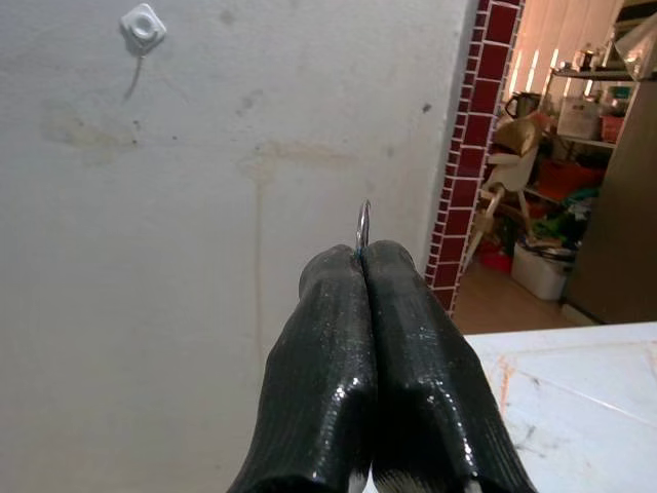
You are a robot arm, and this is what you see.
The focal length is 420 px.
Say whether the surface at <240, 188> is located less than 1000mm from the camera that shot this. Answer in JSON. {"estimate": true}
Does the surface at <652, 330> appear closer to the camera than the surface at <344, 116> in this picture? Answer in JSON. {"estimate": true}
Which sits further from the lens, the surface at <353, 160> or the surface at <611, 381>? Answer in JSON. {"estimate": "surface at <353, 160>"}
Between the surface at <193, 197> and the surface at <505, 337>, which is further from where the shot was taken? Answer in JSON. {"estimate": "surface at <193, 197>"}
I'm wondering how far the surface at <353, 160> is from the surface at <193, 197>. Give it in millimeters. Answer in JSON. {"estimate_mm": 245}
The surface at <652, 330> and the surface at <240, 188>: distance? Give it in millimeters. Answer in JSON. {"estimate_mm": 519}
